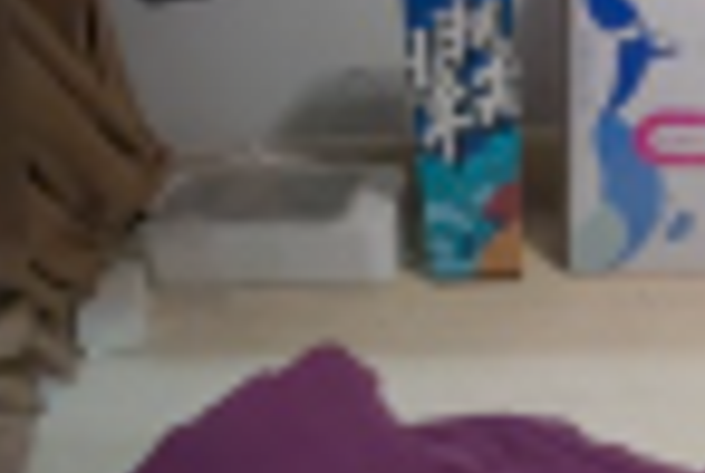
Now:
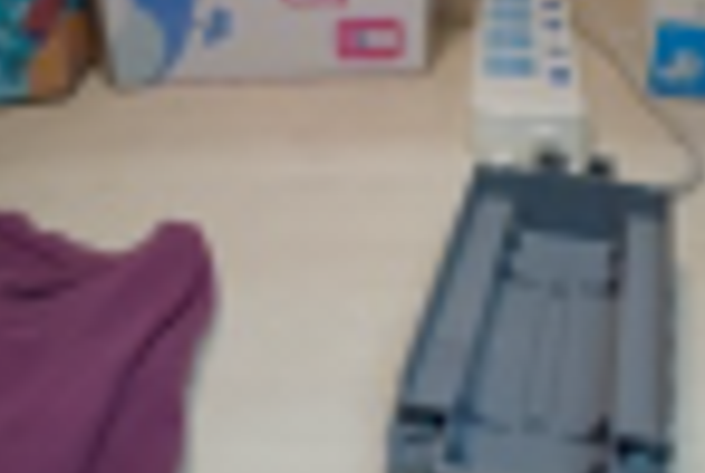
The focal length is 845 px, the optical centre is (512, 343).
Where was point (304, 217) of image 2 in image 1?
out of view
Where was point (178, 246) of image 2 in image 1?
out of view
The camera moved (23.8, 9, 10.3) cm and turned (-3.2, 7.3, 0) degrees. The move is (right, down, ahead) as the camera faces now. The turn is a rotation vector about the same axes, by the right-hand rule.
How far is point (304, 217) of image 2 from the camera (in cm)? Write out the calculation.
Same point in image 1: out of view, so can't triangulate
Depth ≈ 42.2 cm
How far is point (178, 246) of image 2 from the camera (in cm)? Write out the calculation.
Same point in image 1: out of view, so can't triangulate
Depth ≈ 35.0 cm
